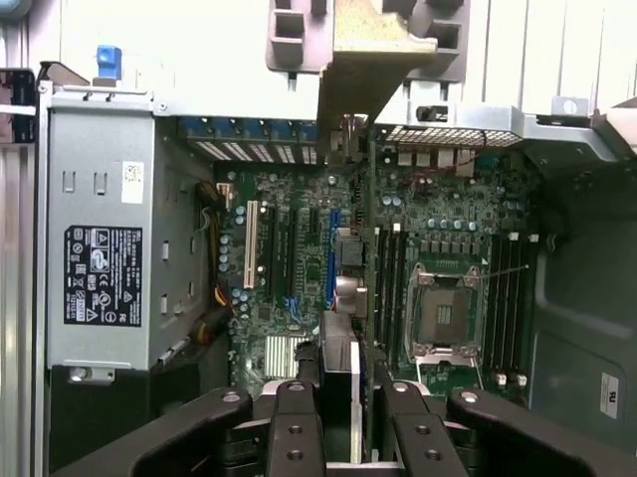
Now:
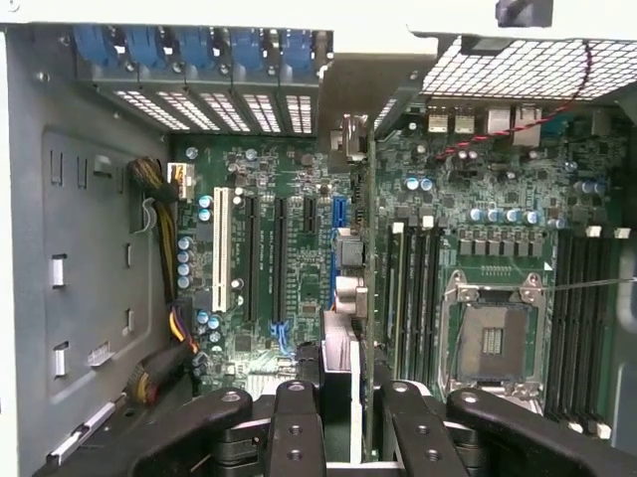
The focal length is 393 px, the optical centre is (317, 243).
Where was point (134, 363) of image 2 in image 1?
[194, 317]
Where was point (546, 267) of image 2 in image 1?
[483, 262]
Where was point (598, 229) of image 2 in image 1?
[516, 234]
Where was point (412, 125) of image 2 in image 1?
[387, 160]
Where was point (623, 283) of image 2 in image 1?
[539, 274]
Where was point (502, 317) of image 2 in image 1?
[451, 297]
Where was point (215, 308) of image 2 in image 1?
[245, 286]
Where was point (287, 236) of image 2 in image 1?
[297, 236]
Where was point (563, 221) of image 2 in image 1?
[495, 228]
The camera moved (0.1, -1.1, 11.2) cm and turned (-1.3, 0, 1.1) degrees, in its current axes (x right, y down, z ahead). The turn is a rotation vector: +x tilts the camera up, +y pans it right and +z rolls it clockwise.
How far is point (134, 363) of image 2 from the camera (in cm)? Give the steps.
In image 1: (194, 317)
Lens distortion: small
With the camera's turn undone = (194, 317) rotated by (1.3, 0, -1.1) degrees = (196, 310)
Shift in x = 196 - 134 = 62 px
Pixels from centre = 196 - 317 = -121 px
Depth = (focal length * move right - pixels from centre * move ahead) / shift = (393 * 0.1 - (-121) * 11.2) / 62 = (39.3 - (-1355.2)) / 62 = 1394.5 / 62 = 22.5 cm
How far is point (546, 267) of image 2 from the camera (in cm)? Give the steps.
In image 1: (483, 262)
Lens distortion: small
With the camera's turn undone = (483, 262) rotated by (1.3, 0, -1.1) degrees = (483, 250)
Shift in x = 483 - 546 = -63 px
Pixels from centre = 483 - 317 = 166 px
Depth = (focal length * move right - pixels from centre * move ahead) / shift = (393 * 0.1 - 166 * 11.2) / (-63) = (39.3 - 1859.2) / (-63) = -1819.9 / (-63) = 28.9 cm
